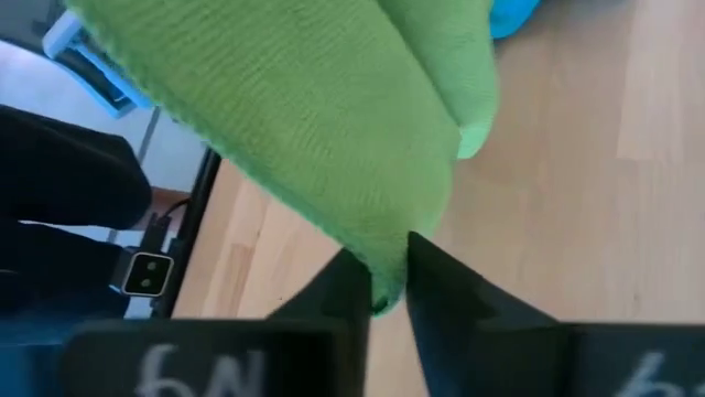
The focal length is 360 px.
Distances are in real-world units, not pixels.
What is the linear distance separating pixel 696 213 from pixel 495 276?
0.12m

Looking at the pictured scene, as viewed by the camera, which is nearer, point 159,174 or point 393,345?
point 393,345

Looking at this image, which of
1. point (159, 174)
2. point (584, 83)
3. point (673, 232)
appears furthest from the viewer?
point (159, 174)

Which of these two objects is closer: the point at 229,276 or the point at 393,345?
the point at 393,345

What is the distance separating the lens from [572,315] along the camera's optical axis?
0.742 ft

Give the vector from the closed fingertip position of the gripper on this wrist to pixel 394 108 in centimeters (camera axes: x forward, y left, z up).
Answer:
(1.1, -0.4, 4.8)

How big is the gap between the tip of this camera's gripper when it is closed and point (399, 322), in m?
0.18

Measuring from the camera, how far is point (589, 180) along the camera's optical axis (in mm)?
243

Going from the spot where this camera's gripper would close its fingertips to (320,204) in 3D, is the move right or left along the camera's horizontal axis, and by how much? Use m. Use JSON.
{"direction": "left", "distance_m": 0.018}

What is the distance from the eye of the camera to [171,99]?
6.8cm

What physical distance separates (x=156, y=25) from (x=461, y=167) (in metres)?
0.26

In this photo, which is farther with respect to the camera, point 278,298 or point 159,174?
point 159,174

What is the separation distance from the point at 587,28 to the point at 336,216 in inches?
11.37

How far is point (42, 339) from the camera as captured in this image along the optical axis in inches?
25.75

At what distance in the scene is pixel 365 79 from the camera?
0.355 feet

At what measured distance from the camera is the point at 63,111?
2.47 meters

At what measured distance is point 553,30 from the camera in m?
0.28

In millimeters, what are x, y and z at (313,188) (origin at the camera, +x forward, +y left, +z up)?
(90, 9, 2)

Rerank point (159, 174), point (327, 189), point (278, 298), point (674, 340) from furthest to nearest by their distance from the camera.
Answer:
point (159, 174) → point (278, 298) → point (327, 189) → point (674, 340)

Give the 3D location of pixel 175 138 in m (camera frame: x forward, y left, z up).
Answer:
(1.884, 0.921, 0.305)

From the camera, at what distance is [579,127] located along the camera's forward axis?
255 mm

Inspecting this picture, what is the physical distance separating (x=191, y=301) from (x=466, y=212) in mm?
301

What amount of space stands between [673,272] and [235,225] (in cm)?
36.1

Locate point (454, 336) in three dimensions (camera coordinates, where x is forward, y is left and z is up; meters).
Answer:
(0.067, -0.020, -0.027)

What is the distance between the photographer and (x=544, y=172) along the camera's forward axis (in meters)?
0.26

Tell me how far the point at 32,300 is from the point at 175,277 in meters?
0.41

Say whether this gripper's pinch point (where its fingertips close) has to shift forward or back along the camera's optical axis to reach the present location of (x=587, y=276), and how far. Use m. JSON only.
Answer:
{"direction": "forward", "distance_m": 0.119}
